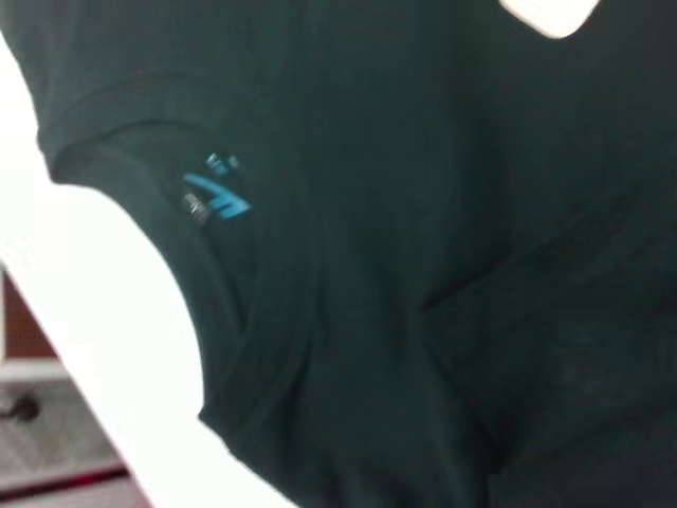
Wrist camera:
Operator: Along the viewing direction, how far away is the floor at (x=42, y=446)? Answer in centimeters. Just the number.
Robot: 144.0
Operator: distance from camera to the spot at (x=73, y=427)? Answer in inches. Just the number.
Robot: 55.4
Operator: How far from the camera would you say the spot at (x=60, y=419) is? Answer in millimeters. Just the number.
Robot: 1433
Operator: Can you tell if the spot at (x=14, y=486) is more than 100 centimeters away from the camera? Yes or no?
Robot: no
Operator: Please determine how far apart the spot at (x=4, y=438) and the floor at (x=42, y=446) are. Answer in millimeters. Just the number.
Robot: 131
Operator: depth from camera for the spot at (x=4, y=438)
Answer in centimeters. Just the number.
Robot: 150.0
